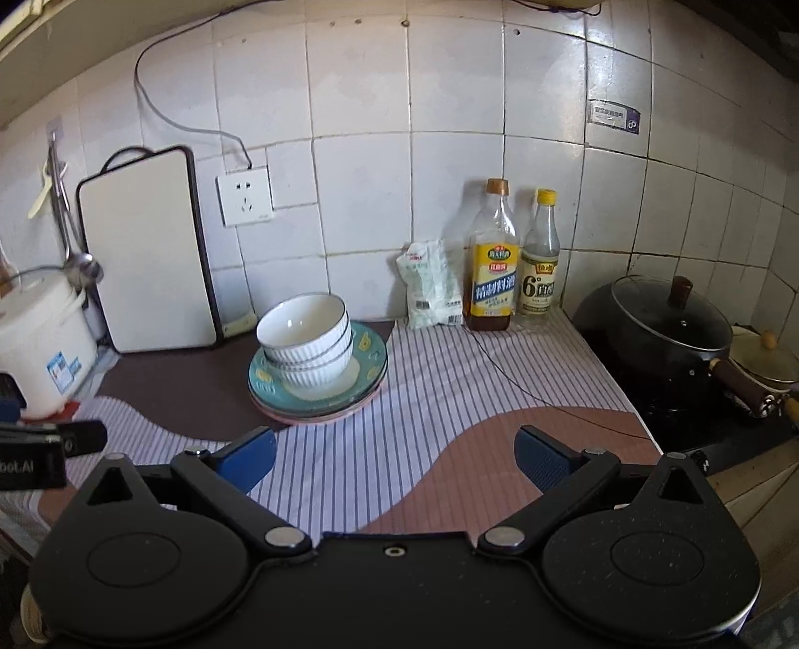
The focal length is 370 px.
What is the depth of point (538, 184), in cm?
56.1
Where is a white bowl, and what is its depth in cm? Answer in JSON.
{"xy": [303, 325], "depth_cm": 49.4}
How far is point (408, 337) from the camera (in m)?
0.649
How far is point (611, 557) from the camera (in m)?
0.047
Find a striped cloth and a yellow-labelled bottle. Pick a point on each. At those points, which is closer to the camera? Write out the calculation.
Striped cloth: pixel (339, 474), depth ≈ 44.2 cm
Yellow-labelled bottle: pixel (492, 257), depth ≈ 57.2 cm
Compare the depths: 44.2 < 57.2
Closer to the camera: striped cloth
